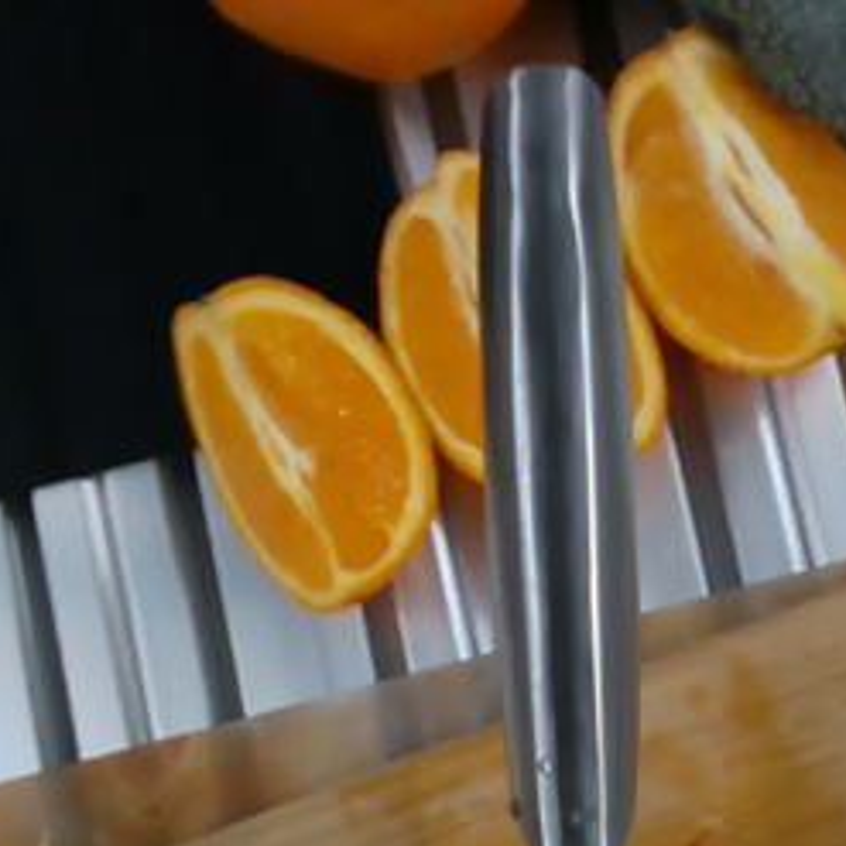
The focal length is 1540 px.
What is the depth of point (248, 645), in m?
0.364
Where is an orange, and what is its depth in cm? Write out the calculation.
Pixel: (765, 241)
Endpoints: (646, 300), (818, 128)
Size in the image = √((818 - 646)² + (300 - 128)²) = 243 px
True size ≈ 5.1 cm
Distance from the camera = focal length × true size / size in the image = 1540 × 5.1 / 243 = 32.3 cm
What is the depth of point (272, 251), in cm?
36.8
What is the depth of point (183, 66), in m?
0.374
